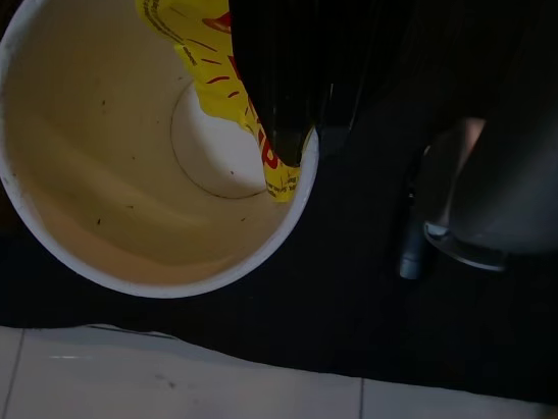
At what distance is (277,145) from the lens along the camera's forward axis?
0.085 meters

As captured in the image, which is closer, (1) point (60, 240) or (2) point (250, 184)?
(1) point (60, 240)

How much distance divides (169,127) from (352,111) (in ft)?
0.369

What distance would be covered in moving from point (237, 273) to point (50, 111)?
7.1 centimetres

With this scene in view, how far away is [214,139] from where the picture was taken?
0.555 feet

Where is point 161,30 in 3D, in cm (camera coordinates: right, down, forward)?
(-2.9, -4.5, 10.0)

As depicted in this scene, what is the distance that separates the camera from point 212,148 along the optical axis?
0.170 meters

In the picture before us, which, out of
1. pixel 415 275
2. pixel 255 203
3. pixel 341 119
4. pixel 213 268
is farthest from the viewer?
pixel 415 275

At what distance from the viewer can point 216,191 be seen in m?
0.173

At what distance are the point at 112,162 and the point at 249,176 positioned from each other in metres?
0.055

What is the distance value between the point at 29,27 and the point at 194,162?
8.7 cm

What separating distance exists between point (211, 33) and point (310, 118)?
0.038 metres

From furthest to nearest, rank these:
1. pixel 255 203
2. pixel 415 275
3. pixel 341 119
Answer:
pixel 415 275
pixel 255 203
pixel 341 119

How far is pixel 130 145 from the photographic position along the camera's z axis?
0.151 m

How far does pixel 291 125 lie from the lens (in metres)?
0.079

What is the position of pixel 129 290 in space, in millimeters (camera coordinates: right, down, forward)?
(-39, 21, 104)

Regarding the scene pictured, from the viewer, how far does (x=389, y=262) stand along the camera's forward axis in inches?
23.05

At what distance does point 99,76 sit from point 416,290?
0.546 metres

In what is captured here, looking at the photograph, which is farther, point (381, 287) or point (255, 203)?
point (381, 287)

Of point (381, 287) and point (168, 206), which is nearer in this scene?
point (168, 206)

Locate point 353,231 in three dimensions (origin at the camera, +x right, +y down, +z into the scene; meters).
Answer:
(0.107, 0.032, 0.589)

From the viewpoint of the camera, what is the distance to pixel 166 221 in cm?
15.0

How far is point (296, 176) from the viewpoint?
0.321ft
